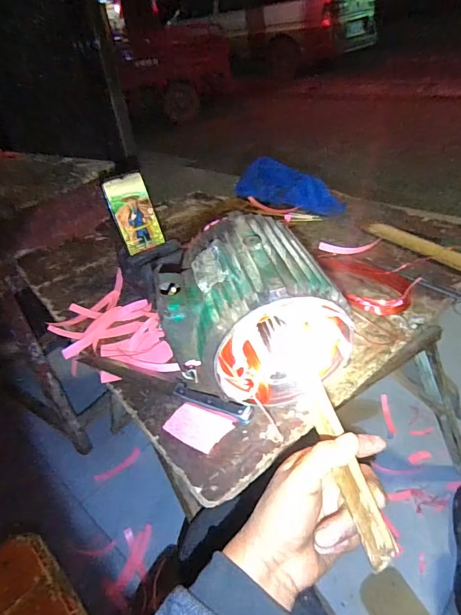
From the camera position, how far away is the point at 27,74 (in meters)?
1.23

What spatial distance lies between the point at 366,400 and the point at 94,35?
1370mm

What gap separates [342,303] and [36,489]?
3.689 ft

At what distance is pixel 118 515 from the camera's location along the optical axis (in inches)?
42.37

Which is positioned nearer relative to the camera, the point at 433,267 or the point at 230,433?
the point at 230,433

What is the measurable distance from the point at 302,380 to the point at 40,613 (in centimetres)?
44.6

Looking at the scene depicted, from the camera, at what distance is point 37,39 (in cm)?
119.8

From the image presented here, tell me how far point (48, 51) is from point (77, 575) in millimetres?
1409

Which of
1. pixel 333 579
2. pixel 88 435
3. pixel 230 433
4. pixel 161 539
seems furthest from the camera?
pixel 88 435

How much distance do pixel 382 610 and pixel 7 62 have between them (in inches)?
66.92

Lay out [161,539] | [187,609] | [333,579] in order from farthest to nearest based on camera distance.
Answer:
1. [161,539]
2. [333,579]
3. [187,609]

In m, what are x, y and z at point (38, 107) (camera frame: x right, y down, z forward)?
(-0.599, -0.622, 1.283)

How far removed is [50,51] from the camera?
1.22 meters

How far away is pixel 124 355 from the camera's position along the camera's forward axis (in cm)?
62.0

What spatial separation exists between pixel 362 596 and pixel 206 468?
67.9 cm

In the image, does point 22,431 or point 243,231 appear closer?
point 243,231

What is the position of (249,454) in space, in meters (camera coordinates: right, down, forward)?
(0.022, 0.173, 0.484)

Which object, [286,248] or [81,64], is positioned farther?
[81,64]

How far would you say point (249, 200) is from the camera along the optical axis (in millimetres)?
1022

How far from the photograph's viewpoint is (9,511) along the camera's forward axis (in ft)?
3.76

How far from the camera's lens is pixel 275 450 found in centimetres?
48.2

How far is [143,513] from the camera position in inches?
41.91

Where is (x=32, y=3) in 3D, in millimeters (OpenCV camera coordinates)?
(-552, -845, 1145)
